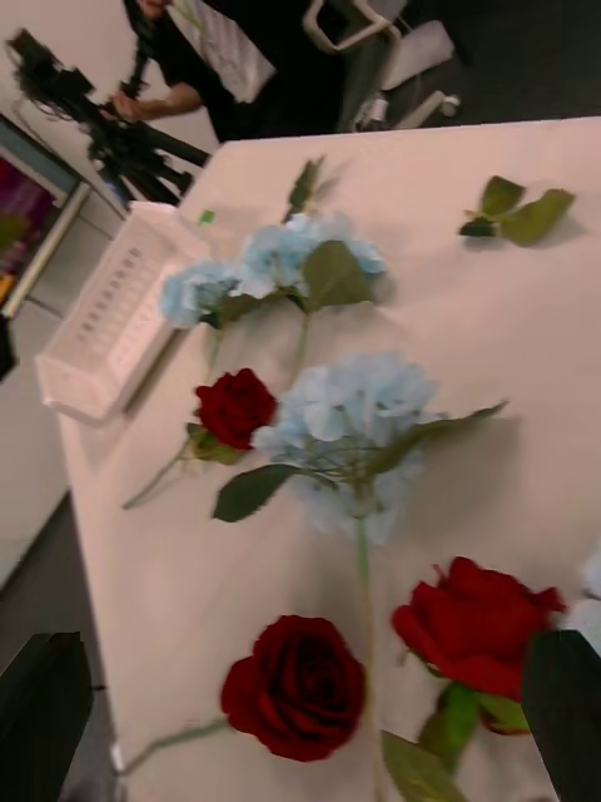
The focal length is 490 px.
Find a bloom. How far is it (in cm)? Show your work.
Pixel: (184, 298)
Edge pixels: (184, 269), (212, 312)
Apparent size = √((212 - 184)² + (312 - 269)²) = 51 px
Real size ≈ 6.3 cm
Depth = focal length · real size / apparent size = 490 · 6.3 / 51 = 60.5 cm
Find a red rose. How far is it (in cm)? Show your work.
Pixel: (297, 689)
Edge pixels: (253, 649), (350, 736)
Apparent size = √((350 - 253)² + (736 - 649)²) = 130 px
Real size ≈ 7.9 cm
Depth = focal length · real size / apparent size = 490 · 7.9 / 130 = 29.8 cm
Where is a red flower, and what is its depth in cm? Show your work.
Pixel: (232, 410)
Edge pixels: (210, 432), (260, 381)
Apparent size = √((260 - 210)² + (432 - 381)²) = 71 px
Real size ≈ 7.5 cm
Depth = focal length · real size / apparent size = 490 · 7.5 / 71 = 51.8 cm
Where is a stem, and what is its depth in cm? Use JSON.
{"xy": [194, 733], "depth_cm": 42.3}
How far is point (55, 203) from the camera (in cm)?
205.1
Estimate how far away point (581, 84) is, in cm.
142.3
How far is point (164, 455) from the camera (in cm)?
67.3
